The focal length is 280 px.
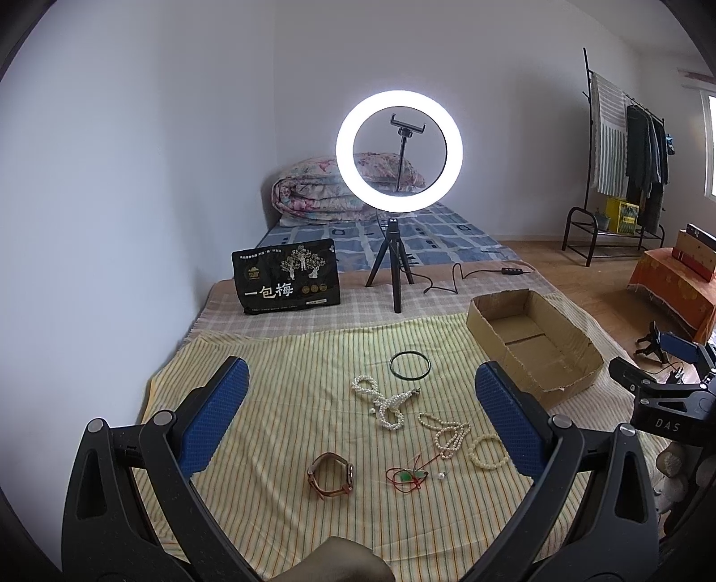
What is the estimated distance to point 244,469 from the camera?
0.902ft

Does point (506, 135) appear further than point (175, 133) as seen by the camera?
Yes

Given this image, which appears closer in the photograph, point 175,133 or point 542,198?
point 175,133

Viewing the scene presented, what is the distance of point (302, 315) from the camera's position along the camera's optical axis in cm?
59.9

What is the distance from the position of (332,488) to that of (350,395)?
0.514 feet

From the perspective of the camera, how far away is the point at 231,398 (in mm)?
91

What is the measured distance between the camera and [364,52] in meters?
1.302

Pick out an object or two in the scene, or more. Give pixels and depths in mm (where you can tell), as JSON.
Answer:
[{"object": "green pendant", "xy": [407, 476], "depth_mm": 273}, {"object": "dark bangle", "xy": [409, 365]}, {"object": "white pearl necklace", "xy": [385, 403]}, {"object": "beige bead necklace", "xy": [445, 434]}, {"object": "brown watch", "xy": [330, 476], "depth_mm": 278}, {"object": "yellow striped cloth", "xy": [277, 381], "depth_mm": 421}]

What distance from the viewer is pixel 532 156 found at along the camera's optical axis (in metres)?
1.634

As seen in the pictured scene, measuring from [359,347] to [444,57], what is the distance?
1897 millimetres

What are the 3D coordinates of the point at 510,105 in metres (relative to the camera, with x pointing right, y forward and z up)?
(1.087, 1.458, 1.271)

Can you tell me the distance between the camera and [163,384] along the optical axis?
380mm

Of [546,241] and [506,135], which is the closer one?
[506,135]

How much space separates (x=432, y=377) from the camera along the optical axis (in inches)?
16.49

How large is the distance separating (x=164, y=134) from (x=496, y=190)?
2004 millimetres

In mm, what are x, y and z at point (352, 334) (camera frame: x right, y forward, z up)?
(-13, 532, -101)

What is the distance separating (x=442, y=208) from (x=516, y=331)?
4.000 ft

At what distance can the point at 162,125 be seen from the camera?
413 millimetres
